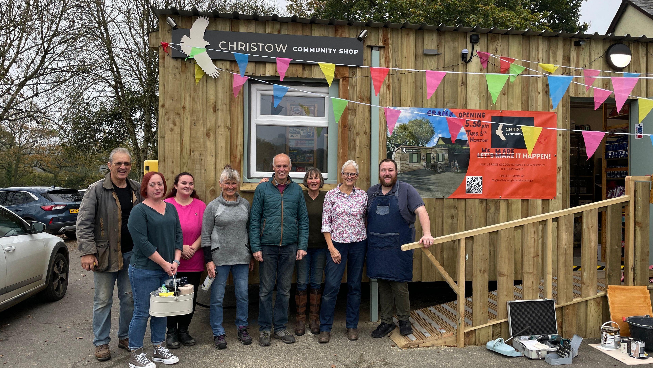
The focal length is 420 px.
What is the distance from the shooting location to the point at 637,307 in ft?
13.6

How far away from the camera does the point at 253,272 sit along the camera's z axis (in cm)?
484

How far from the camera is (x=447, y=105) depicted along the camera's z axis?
200 inches

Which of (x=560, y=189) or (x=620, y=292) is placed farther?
(x=560, y=189)

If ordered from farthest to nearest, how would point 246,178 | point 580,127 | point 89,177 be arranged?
point 89,177 → point 580,127 → point 246,178

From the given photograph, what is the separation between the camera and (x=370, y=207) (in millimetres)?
4297

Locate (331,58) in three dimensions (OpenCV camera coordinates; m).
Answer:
(0.06, -1.45, 4.86)

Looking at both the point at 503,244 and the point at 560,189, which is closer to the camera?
the point at 503,244

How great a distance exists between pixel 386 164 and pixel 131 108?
12121mm

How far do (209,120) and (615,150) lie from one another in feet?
22.0

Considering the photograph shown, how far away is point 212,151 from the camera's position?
4.71m

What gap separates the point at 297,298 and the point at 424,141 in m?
2.37

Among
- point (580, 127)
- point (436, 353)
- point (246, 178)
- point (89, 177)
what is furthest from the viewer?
point (89, 177)

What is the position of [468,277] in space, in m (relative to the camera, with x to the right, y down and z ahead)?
(1.74, 1.15, 5.13)

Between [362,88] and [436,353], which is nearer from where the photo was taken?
[436,353]

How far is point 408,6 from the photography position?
18094 millimetres

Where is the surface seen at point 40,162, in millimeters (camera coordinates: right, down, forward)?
(-17120, -1288, 25062)

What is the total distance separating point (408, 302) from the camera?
4242 mm

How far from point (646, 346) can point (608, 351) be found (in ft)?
1.10

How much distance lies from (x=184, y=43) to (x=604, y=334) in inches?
206

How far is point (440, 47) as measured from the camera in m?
5.08

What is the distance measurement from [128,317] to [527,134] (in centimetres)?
484

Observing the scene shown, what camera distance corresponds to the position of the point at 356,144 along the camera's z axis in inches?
193
